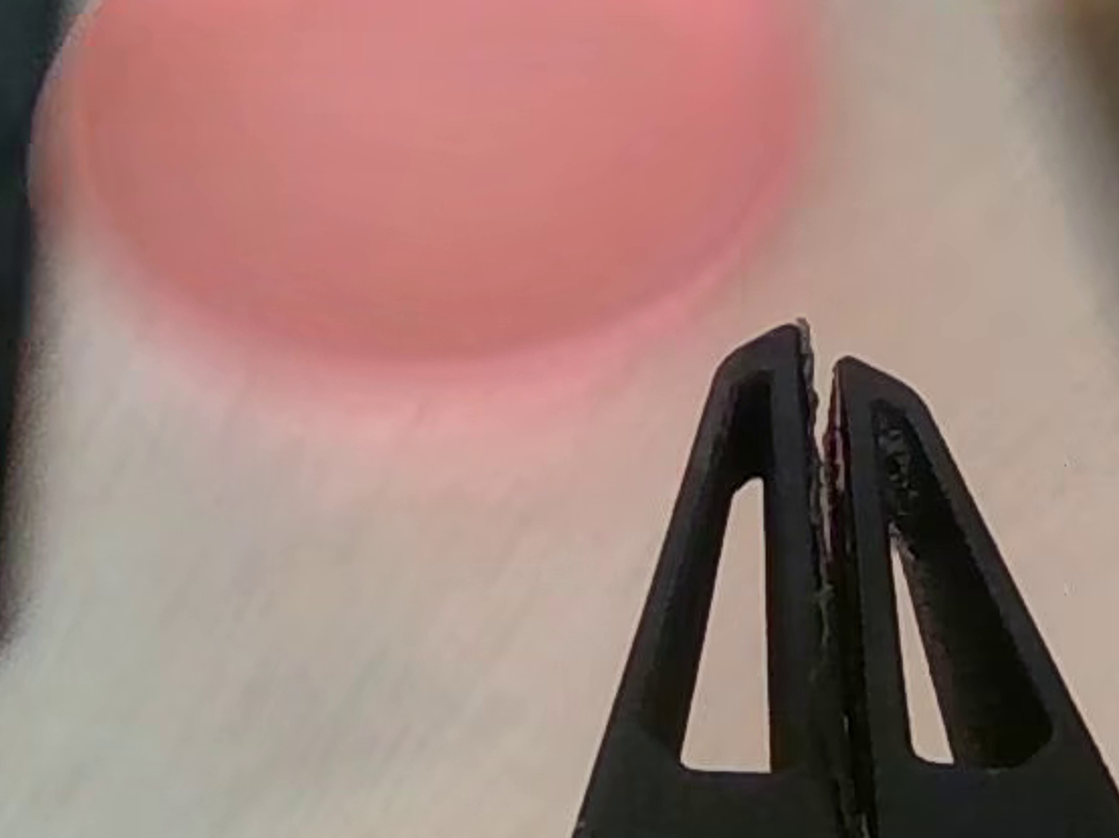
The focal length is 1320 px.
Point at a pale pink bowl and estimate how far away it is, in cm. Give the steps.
Pixel: (429, 112)
Edge pixels: (45, 105), (812, 70)
Size in the image = sqrt((812 - 45)^2 + (105 - 70)^2) = 768 px
Physical size ≈ 20.7 cm
Depth = focal length * physical size / size in the image = 1320 * 20.7 / 768 = 35.6 cm
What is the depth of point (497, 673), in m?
0.302
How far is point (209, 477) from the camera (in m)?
0.325
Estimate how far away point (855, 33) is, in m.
0.386
